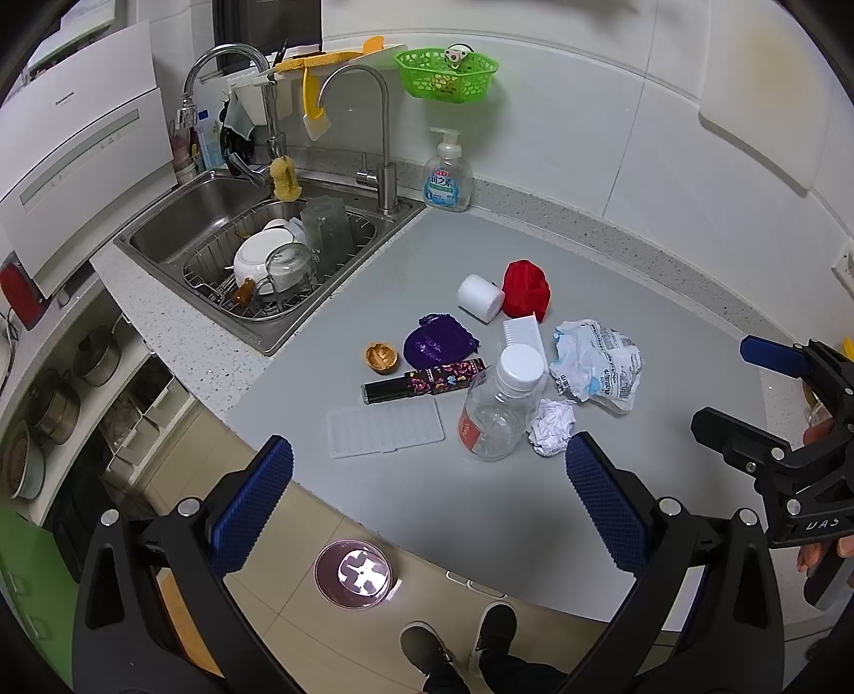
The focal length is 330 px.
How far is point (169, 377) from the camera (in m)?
1.008
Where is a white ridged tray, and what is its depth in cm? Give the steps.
Location: (386, 427)
Endpoints: (327, 436), (439, 418)
Apparent span = sqrt((439 - 327)^2 + (436 - 418)^2) = 113 px
Actual span ≈ 11.0 cm
Depth = focal length * actual span / apparent span = 330 * 11.0 / 113 = 32.1 cm
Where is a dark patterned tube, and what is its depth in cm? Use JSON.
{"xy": [425, 380], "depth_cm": 31.8}
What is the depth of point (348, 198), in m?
0.595
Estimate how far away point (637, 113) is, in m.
0.317
